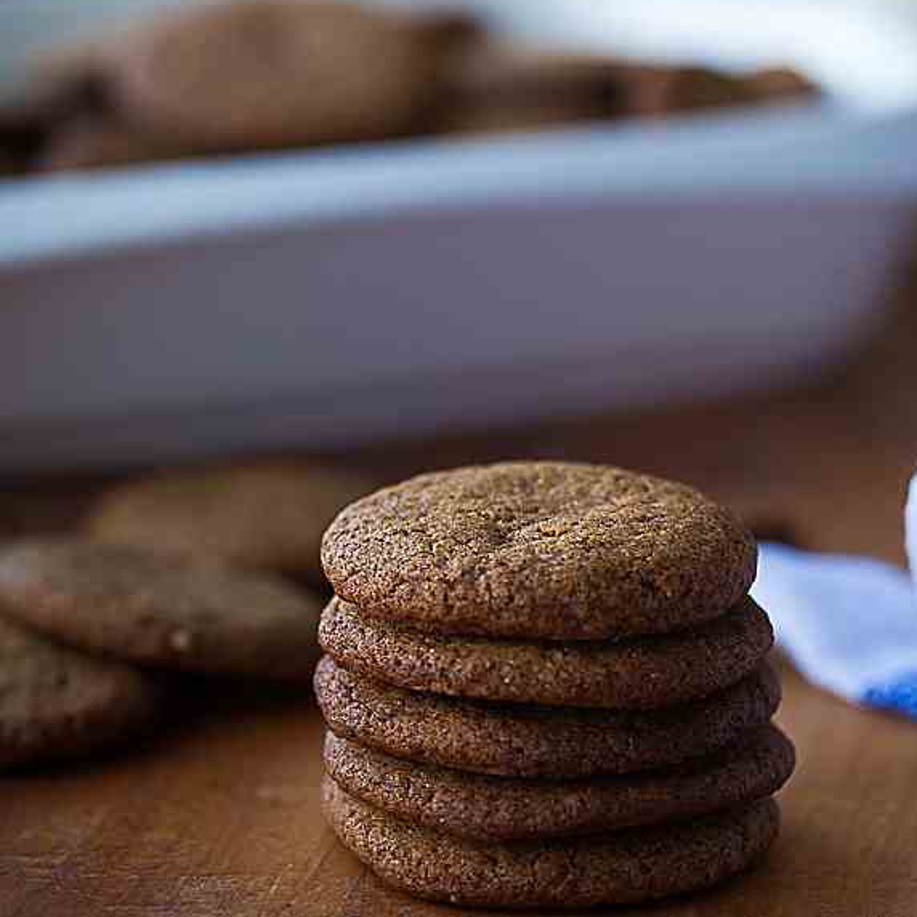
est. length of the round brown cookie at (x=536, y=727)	2.4 inches
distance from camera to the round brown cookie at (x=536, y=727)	16.9 inches
